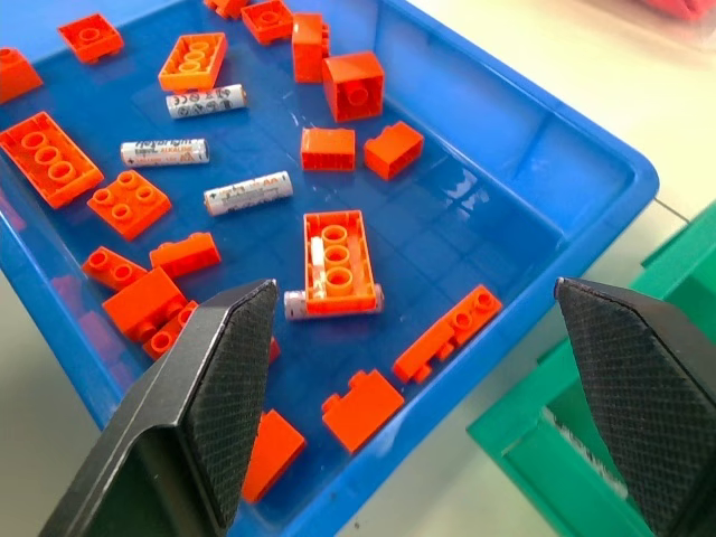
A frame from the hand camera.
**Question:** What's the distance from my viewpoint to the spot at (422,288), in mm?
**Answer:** I'd estimate 221 mm.

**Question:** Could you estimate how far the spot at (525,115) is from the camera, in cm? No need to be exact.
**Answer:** The spot at (525,115) sits about 23 cm away.

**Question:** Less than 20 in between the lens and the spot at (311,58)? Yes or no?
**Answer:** Yes

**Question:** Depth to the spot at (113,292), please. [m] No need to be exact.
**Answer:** 0.21 m or so.

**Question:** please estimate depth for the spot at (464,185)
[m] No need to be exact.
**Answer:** The depth is 0.25 m.

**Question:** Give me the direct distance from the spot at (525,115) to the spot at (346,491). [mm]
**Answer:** Close to 196 mm.

